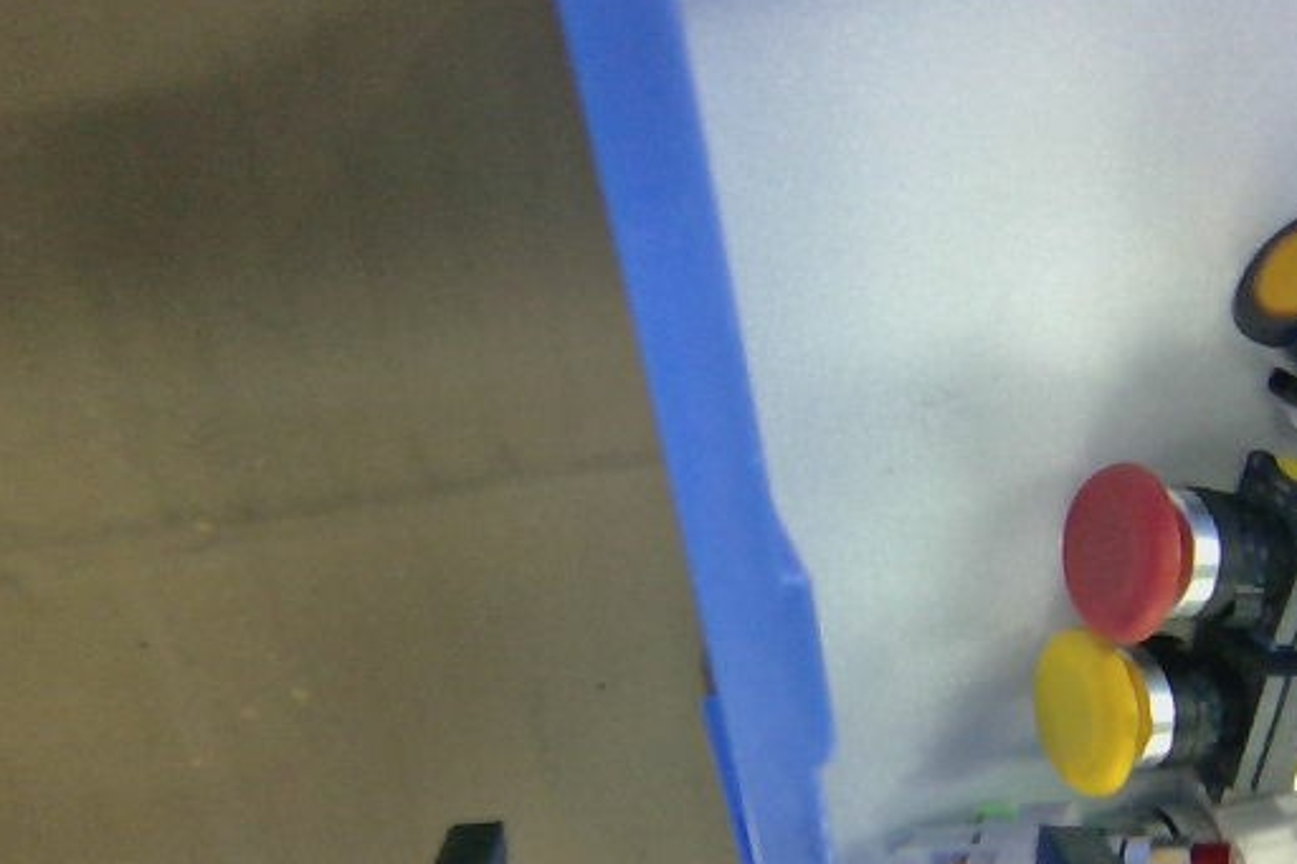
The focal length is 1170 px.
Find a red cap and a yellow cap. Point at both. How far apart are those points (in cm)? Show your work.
Red cap: at (1128, 538), depth ≈ 26.5 cm
Yellow cap: at (1093, 713), depth ≈ 27.8 cm
Offset across the image ≈ 4.2 cm
Depth offset = 27.8 − 26.5 = 1.3 cm
Distance = √(offset across the image² + depth offset²) = √(4.2² + 1.3²) = 4.4 cm
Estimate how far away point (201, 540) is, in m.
0.272
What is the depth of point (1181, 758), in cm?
27.7
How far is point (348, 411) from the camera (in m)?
0.263
